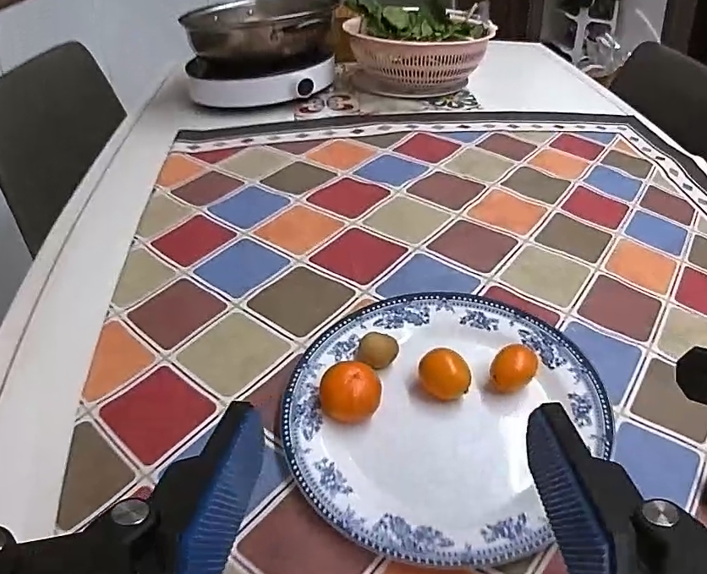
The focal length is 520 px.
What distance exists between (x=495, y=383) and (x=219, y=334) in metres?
0.213

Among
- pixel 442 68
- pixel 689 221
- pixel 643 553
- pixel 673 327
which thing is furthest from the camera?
pixel 442 68

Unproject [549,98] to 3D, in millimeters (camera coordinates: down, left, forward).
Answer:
(-323, -330, 803)

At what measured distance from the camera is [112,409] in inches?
13.62

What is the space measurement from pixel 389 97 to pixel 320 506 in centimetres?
66.5

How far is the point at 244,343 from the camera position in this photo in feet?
1.295

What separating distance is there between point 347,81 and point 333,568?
789mm

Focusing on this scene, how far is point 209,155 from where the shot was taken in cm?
65.1

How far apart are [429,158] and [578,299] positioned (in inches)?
11.03

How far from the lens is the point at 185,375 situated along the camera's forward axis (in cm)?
37.0

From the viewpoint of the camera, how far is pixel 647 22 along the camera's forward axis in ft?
5.344

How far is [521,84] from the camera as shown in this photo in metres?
0.851

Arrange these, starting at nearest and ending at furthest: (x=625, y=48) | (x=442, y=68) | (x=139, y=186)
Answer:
(x=139, y=186) → (x=442, y=68) → (x=625, y=48)

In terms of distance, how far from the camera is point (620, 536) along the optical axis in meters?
0.077

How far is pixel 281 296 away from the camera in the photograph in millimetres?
435

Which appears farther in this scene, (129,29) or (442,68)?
(129,29)

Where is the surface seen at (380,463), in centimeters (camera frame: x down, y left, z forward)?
(10.9, -1.5, 30.7)

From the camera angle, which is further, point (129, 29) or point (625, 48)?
point (625, 48)

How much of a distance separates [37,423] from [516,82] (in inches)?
34.92

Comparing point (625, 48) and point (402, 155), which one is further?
point (625, 48)

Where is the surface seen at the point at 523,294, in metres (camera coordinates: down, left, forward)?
(0.007, -0.144, 0.425)

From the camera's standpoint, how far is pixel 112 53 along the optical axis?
168.9cm

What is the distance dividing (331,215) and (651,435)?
0.362 metres
